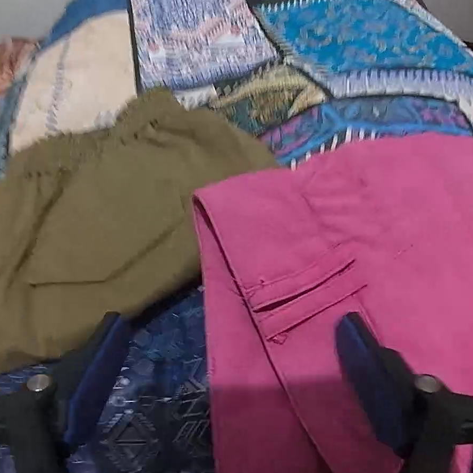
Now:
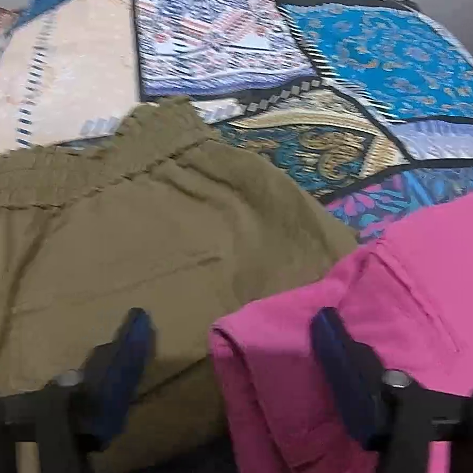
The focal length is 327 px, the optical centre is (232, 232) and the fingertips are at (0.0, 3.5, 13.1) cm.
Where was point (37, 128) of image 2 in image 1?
[61, 125]
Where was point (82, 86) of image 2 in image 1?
[93, 91]
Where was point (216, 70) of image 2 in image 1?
[198, 67]
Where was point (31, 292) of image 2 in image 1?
[51, 224]
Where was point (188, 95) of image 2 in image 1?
[176, 88]
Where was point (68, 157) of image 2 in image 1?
[81, 136]
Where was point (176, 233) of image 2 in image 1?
[149, 169]
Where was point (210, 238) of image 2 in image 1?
[172, 169]
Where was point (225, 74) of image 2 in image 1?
[205, 68]
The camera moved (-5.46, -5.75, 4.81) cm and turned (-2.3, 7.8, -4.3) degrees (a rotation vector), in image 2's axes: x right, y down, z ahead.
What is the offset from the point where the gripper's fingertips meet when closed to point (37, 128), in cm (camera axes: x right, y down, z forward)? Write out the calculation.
Same point in image 1: (61, 125)
Lens distortion: too large to triangulate
Depth ≈ 22.3 cm
Right of the camera ≈ -15.9 cm
Down from the camera ≈ -8.5 cm
From the fingertips = (right, down, depth) − fingertips = (-15.9, -8.5, 22.3) − (0.0, 3.5, 13.1) = (-15.9, -12.0, 9.2) cm
Is that point where the fingertips would close? no
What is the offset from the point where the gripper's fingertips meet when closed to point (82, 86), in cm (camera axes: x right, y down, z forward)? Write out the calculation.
Same point in image 1: (93, 91)
Lens distortion: significant, but it mostly cancels in the depth
Without the rotation = (93, 91) rotated by (2.3, -7.8, 4.3) degrees = (46, 52)
Shift in x = 46 − 82 = -36 px
Pixels from centre = 46 − 232 = -186 px
Depth = (focal length × move right − pixels from centre × move ahead) / shift = (327 × (-5.46) − (-186) × 4.81) / (-36) = (-1785.42 − (-894.66)) / (-36) = -890.76 / (-36) = 24.7 cm
Right of the camera ≈ -13.3 cm
Down from the camera ≈ -13.0 cm
From the fingertips = (right, down, depth) − fingertips = (-13.3, -13.0, 24.7) − (0.0, 3.5, 13.1) = (-13.3, -16.5, 11.6) cm
Is that point where the fingertips would close? no
